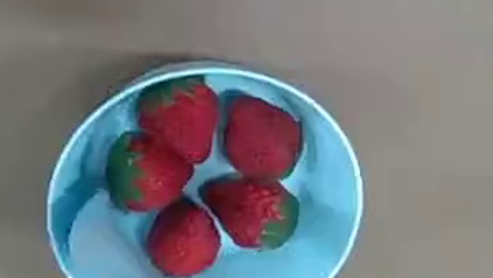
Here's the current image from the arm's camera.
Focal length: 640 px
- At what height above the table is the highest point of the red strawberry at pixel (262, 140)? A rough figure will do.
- 41 millimeters
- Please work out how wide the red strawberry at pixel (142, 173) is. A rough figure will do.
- 31 millimeters
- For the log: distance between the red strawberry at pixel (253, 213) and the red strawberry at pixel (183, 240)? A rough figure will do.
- 30 millimeters
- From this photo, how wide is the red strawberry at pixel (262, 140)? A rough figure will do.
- 29 millimeters
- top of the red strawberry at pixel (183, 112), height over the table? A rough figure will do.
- 39 millimeters
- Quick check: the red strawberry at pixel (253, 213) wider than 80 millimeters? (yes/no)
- no
